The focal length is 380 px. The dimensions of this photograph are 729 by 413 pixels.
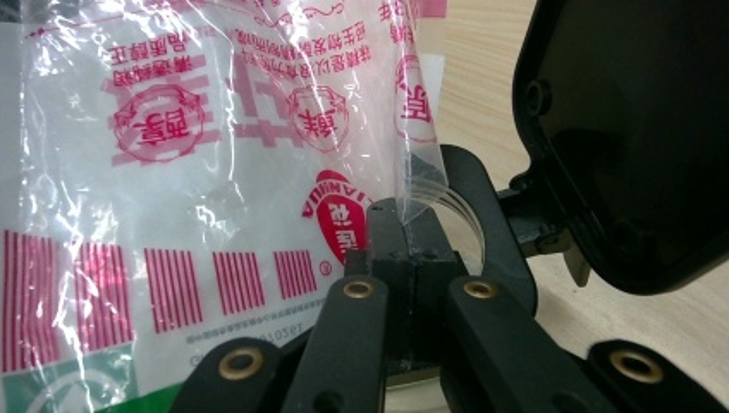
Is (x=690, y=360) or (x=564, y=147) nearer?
(x=564, y=147)

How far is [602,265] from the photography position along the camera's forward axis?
0.287 ft

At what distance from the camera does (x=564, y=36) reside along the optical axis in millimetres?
94

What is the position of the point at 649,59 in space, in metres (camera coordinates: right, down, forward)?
(0.054, -0.028, 0.070)

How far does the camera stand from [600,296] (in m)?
0.17

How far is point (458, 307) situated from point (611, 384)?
24 mm

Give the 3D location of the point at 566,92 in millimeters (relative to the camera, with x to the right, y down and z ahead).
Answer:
(53, -30, 97)

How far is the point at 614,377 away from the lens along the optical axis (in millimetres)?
54

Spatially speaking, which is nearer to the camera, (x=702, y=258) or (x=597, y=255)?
(x=702, y=258)

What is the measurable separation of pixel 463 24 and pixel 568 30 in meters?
0.24

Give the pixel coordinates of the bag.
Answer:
(214, 155)

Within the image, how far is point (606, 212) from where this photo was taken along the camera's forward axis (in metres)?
0.09

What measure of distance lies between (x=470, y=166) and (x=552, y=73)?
0.03 metres

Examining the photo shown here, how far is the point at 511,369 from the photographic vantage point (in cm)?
5.1

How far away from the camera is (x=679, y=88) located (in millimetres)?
65

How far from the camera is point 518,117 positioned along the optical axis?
116 mm

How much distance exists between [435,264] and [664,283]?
0.04m
